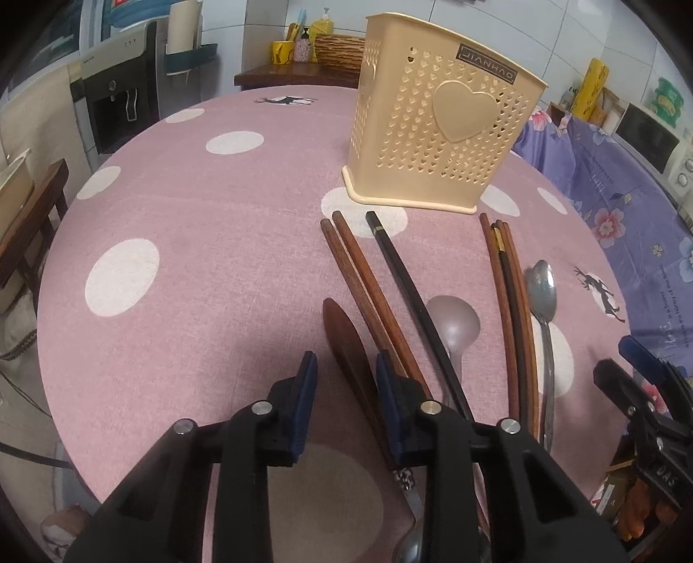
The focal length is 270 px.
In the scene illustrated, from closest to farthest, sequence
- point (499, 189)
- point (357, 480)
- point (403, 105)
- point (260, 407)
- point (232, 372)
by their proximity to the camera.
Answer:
point (260, 407)
point (357, 480)
point (232, 372)
point (403, 105)
point (499, 189)

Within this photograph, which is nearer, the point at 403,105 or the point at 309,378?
the point at 309,378

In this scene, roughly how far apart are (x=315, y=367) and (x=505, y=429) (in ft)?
0.262

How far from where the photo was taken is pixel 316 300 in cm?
15.2

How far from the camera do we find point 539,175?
400mm

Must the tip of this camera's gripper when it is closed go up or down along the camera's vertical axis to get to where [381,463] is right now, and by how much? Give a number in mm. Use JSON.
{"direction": "down", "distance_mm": 47}

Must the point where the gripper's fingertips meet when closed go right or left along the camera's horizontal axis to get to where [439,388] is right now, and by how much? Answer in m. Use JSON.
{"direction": "right", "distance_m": 0.051}

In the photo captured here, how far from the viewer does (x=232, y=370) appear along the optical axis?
120 millimetres

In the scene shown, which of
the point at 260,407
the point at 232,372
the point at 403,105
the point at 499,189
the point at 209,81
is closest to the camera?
the point at 260,407

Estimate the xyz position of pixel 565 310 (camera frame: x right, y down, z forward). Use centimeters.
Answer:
(20.4, 1.9, 18.7)

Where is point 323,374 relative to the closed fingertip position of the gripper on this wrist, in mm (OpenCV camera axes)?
(-12, 7, -3)

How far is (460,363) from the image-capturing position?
0.465ft

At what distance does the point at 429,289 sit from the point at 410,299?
0.069 ft

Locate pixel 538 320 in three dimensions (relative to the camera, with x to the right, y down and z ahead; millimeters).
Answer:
(154, 24, 173)

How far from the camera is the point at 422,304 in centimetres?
15.5

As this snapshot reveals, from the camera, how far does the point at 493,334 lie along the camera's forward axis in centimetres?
15.8

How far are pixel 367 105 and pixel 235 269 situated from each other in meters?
0.144

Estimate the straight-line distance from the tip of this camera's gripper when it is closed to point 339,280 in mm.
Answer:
52

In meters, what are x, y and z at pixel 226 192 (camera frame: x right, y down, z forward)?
(-0.102, -0.083, 0.198)

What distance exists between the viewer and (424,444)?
66 mm

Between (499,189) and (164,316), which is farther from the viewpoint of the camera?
(499,189)

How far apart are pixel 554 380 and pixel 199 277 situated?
25.6cm

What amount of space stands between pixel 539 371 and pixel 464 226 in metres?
0.143

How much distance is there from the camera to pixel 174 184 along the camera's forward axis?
19.7 centimetres

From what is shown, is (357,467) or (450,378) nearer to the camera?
(357,467)

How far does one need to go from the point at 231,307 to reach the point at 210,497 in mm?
104

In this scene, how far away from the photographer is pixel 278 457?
6.5 centimetres
